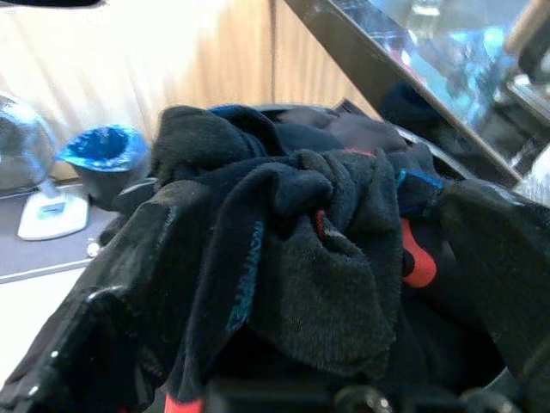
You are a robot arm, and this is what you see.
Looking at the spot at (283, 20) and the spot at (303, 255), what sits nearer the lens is the spot at (303, 255).
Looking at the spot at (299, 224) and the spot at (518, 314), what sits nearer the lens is the spot at (518, 314).
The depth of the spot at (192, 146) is 155mm.
